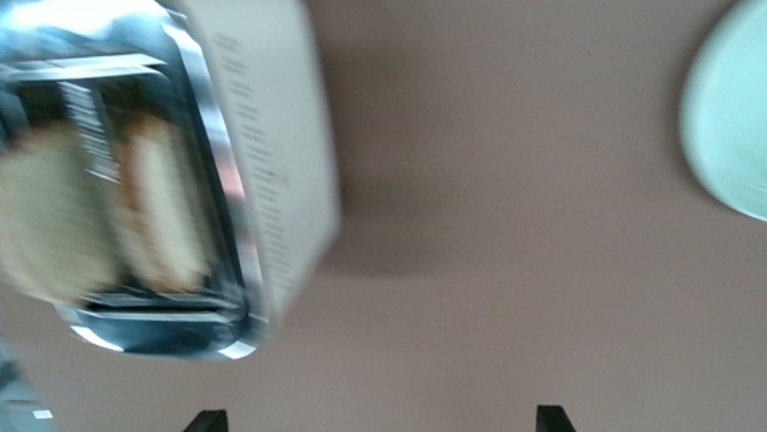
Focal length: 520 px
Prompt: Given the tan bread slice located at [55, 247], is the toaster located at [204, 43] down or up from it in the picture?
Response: up

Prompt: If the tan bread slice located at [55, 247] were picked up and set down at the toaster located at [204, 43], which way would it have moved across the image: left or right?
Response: right

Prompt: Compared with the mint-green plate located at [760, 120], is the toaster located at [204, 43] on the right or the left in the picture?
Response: left

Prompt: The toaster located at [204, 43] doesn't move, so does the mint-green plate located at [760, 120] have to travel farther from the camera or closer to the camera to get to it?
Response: closer

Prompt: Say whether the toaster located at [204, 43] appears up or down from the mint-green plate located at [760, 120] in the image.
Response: up

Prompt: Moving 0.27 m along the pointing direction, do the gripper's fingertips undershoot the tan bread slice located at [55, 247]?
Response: no

